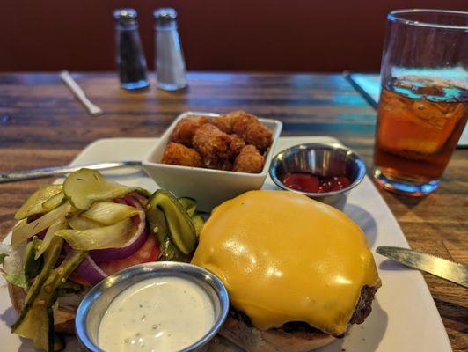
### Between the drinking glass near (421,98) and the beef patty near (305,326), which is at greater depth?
the drinking glass

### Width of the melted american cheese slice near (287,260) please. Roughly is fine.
110 millimetres

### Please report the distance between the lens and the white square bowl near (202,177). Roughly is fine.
455 millimetres

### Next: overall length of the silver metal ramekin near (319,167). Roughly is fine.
74 millimetres

